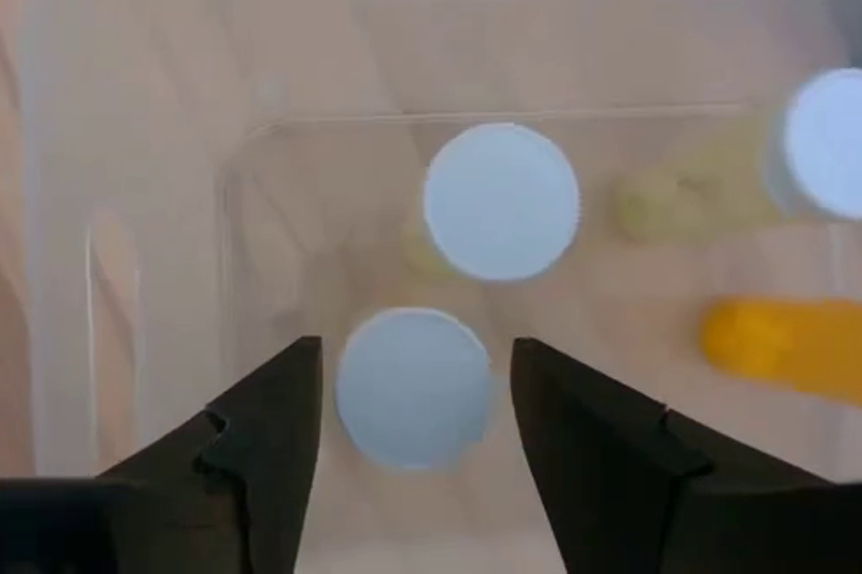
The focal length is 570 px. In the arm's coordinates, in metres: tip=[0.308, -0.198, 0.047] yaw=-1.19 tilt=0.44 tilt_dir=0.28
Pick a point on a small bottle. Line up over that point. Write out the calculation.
Small bottle: at (843, 351)
Spot straight below the gripper: (427, 357)
Error right in the picture ≈ 0.082 m
Error up in the picture ≈ 0.001 m
Picture right, in the arm's axes = (cos(yaw), sin(yaw)) = (cos(-1.19), sin(-1.19)) = (0.372, -0.928)
Picture up, in the arm's axes = (-sin(yaw), cos(yaw)) = (0.928, 0.372)
Move = error right × picture right + error up × picture up = 0.082 × (0.372, -0.928) + 0.001 × (0.928, 0.372) = (0.031, -0.076) m
Goal = tip + move = (0.308, -0.198) + (0.031, -0.076) = (0.339, -0.274) m
Length of the move = √(0.031² + (-0.076)²) = 0.082 m
Already lined up (within 0.02 m)? 0.082 ≥ 0.02, so no
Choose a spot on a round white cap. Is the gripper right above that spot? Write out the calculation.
Round white cap: at (848, 164)
Spot straight below the gripper: (427, 357)
Error right in the picture ≈ 0.066 m
Error up in the picture ≈ 0.033 m
Picture right, in the arm's axes = (cos(yaw), sin(yaw)) = (cos(-1.19), sin(-1.19)) = (0.372, -0.928)
Picture up, in the arm's axes = (-sin(yaw), cos(yaw)) = (0.928, 0.372)
Move = error right × picture right + error up × picture up = 0.066 × (0.372, -0.928) + 0.033 × (0.928, 0.372) = (0.055, -0.049) m
Goal = tip + move = (0.308, -0.198) + (0.055, -0.049) = (0.363, -0.247) m
Length of the move = √(0.055² + (-0.049)²) = 0.074 m
Lined up (within 0.02 m)? 0.074 ≥ 0.02, so no
